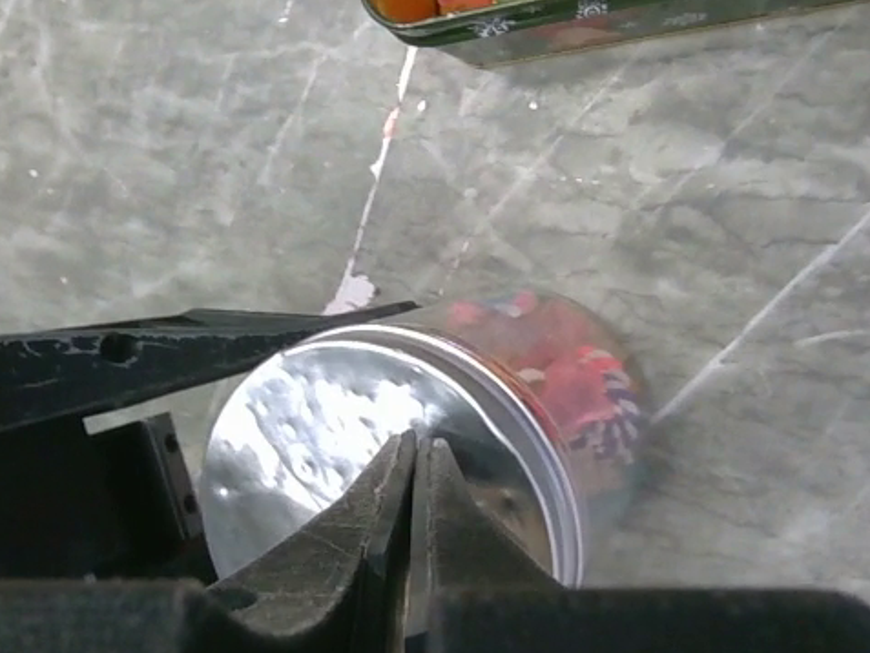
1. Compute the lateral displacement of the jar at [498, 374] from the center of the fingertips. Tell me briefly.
I'd say 1.6 centimetres right.
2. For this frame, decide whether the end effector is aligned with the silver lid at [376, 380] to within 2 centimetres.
Yep
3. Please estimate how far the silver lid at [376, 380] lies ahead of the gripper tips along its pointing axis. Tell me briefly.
Something like 1.5 centimetres.
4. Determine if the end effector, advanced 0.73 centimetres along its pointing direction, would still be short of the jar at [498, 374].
Yep
